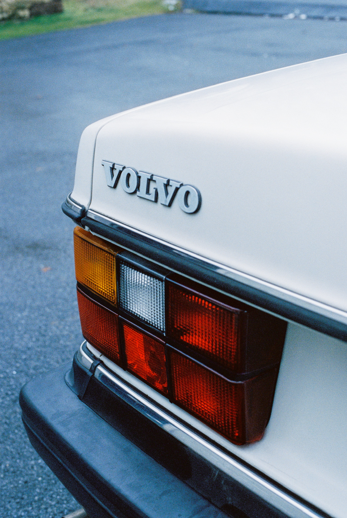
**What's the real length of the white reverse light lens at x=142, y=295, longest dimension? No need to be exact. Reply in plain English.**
Looks like 12 centimeters.

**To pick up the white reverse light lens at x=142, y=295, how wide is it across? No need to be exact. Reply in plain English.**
It's about 8 centimeters across.

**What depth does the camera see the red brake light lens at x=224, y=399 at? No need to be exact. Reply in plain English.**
It's roughly 119 centimeters from the lens.

